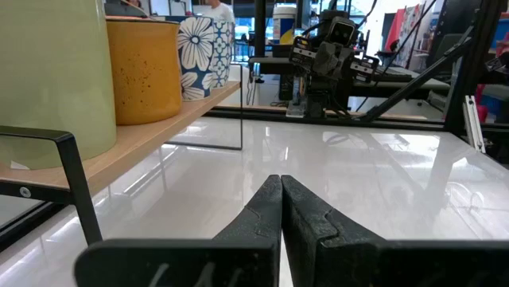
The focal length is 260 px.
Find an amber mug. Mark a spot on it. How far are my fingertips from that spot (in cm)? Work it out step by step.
Where the fingertips would meet: at (280, 191), depth ≈ 11.0 cm
Amber mug: at (144, 54), depth ≈ 23.8 cm
Forward = object depth − fingertip depth = 23.8 − 11.0 = 12.8 cm
Right of the fingertips ≈ -11.4 cm
Down from the fingertips ≈ -10.4 cm
Straight-line distance = √(forward² + right² + down²) = √(12.8² + (-11.4)² + (-10.4)²) = 20.0 cm
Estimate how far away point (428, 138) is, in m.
0.654
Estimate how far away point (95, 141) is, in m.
0.190
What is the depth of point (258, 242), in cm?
3.6
